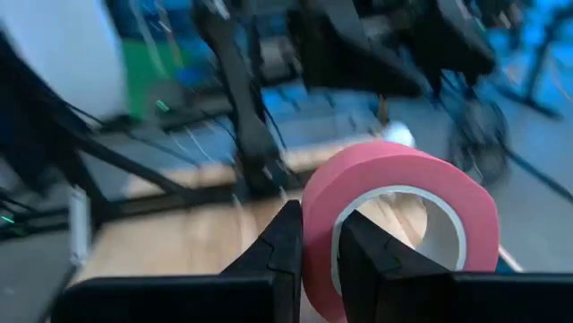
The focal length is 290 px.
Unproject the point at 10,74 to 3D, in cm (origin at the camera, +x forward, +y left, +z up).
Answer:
(46.6, 45.9, 14.0)

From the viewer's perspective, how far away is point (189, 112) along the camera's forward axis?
1016 mm

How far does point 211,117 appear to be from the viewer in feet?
3.403

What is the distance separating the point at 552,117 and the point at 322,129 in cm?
199.1

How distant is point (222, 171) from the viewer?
0.782 m

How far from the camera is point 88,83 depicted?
9.723 ft

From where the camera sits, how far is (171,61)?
325.8 centimetres

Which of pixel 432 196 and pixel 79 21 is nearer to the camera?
pixel 432 196

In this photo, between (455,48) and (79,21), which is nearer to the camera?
(455,48)

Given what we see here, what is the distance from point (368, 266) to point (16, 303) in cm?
70.6

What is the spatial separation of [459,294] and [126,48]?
12.477ft

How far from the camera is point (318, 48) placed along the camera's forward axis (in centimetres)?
18.3

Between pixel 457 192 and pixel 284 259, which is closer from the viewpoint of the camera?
pixel 284 259

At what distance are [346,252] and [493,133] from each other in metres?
2.053

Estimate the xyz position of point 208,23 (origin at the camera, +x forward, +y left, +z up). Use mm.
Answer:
(502, 147, 240)

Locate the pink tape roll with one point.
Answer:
[400, 230]

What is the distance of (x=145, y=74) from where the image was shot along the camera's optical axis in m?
3.255

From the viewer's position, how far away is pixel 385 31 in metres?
0.216
